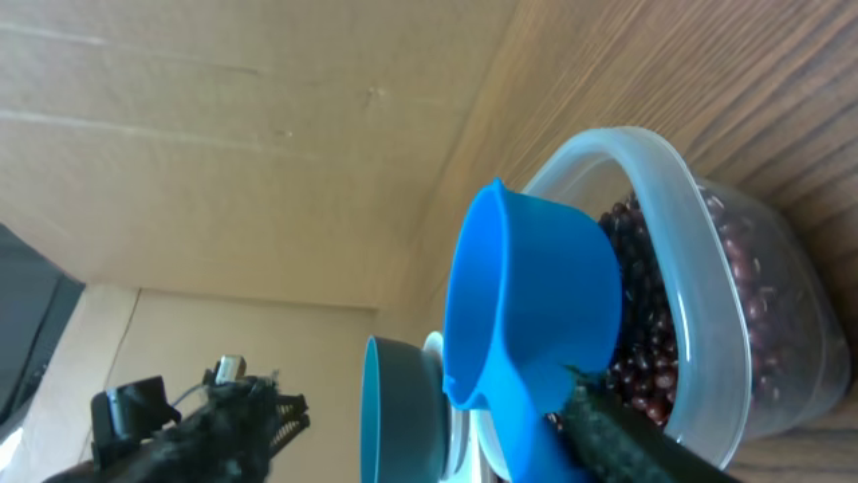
vertical error from the gripper's centerline to the blue bowl at pixel x=404, y=401, wrist view - down: 21 centimeters
gripper advance to level with the blue bowl at pixel x=404, y=401 - 21 centimeters
